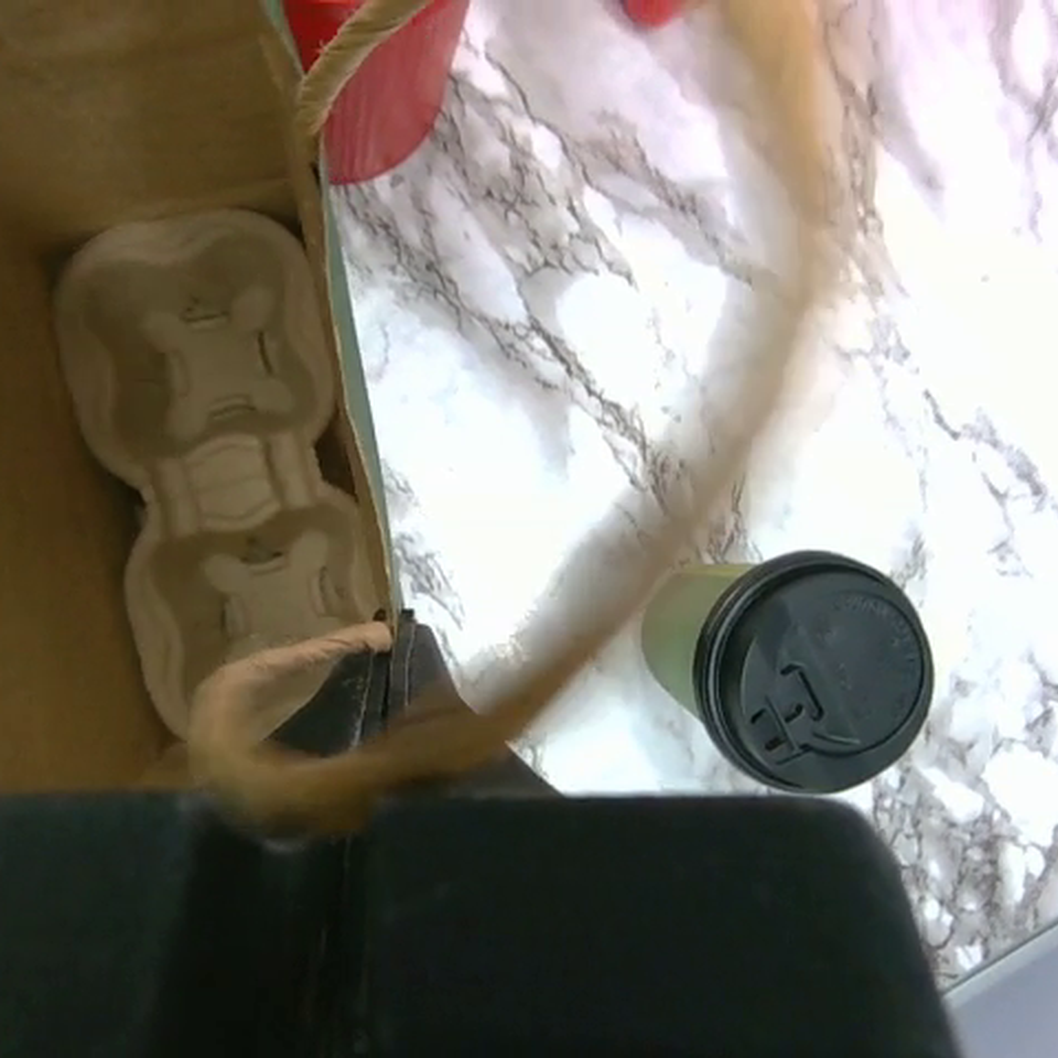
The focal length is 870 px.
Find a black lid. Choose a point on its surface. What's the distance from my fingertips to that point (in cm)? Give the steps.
Where the fingertips would meet: at (395, 648), depth ≈ 14.9 cm
Black lid: at (814, 671), depth ≈ 30.8 cm
Forward = object depth - fingertip depth = 30.8 - 14.9 = 15.9 cm
Right of the fingertips ≈ 14.3 cm
Down from the fingertips ≈ 2.9 cm
Distance = √(forward² + right² + down²) = √(15.9² + 14.3² + 2.9²) = 21.6 cm
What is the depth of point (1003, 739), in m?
0.45
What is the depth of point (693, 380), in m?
0.42
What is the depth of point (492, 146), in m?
0.40
